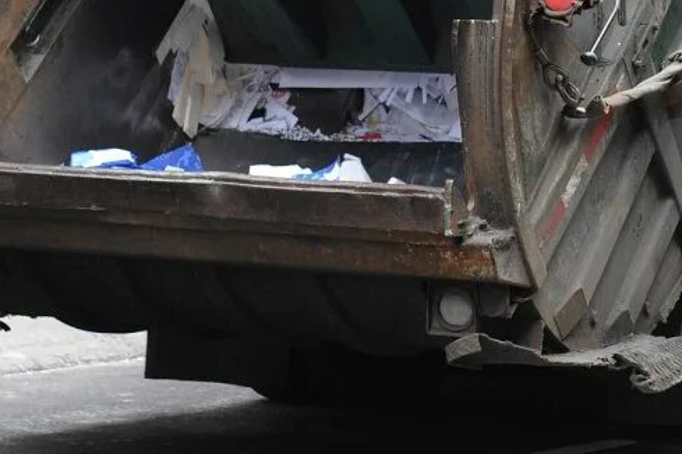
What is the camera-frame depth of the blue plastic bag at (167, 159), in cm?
1146.1
